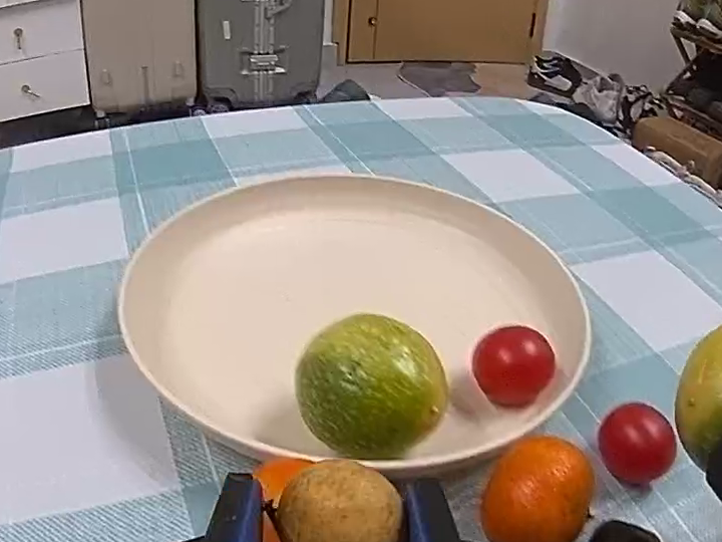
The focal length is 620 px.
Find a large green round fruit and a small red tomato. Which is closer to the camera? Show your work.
Large green round fruit: pixel (372, 387), depth ≈ 18.5 cm
Small red tomato: pixel (512, 364), depth ≈ 22.3 cm
Compare the depths: 18.5 < 22.3
Answer: large green round fruit
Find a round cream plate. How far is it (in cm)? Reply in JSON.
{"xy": [250, 267], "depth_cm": 30.1}
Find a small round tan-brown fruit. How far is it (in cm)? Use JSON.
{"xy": [340, 520], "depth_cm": 11.2}
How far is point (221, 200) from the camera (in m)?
0.309
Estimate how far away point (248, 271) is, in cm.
29.7
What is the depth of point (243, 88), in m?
1.596
